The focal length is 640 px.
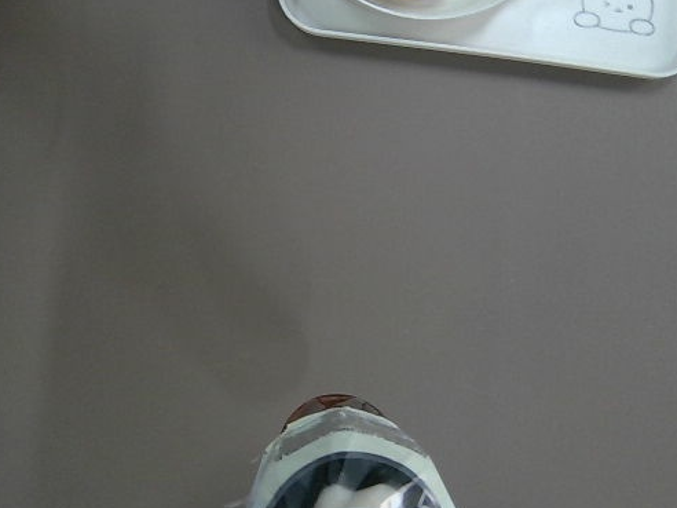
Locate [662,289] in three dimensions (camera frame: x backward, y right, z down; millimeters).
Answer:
(-462, 228, 25)

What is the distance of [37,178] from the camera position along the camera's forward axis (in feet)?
1.43

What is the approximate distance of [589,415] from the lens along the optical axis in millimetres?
452

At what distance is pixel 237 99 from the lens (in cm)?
44.9

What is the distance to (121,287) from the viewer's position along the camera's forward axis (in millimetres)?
435

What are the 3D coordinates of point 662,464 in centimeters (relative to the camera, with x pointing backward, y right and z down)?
(-45.3, 22.2, 14.4)

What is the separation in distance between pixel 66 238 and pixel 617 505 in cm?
41.8

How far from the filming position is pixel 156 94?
1.461ft

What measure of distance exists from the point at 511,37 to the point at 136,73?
270 millimetres

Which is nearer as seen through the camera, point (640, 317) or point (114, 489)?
point (114, 489)

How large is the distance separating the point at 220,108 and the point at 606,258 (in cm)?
29.2

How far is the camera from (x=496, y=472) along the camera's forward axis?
1.457 ft

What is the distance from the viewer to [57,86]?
441mm

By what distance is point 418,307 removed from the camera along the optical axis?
1.471 ft

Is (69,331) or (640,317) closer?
(69,331)

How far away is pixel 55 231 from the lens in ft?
1.42

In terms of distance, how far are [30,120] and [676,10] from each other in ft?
1.55

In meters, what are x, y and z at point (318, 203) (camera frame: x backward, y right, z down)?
(-0.448, -0.014, -0.036)

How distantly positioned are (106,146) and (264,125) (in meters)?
0.11

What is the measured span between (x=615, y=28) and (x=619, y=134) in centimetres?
7.9

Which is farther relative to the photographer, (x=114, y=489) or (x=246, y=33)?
(x=246, y=33)
